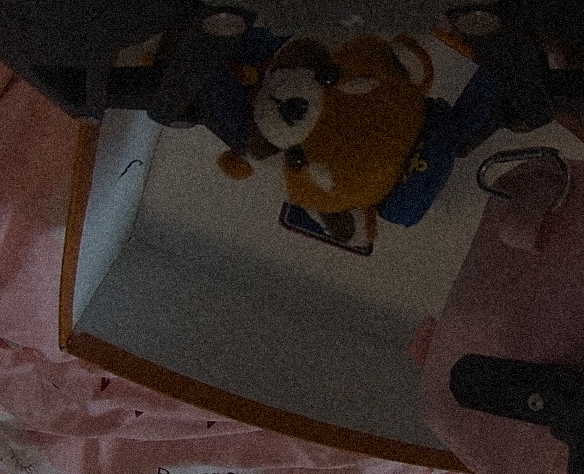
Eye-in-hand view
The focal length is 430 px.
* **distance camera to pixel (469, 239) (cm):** 27.7
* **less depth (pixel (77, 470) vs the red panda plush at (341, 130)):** red panda plush at (341, 130)
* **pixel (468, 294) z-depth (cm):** 13.7
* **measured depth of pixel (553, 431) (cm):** 8.7
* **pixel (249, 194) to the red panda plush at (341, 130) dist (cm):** 17.2
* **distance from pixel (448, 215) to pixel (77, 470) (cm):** 61.4
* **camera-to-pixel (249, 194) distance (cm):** 27.8
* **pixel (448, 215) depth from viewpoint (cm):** 26.8
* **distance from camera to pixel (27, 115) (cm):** 22.4
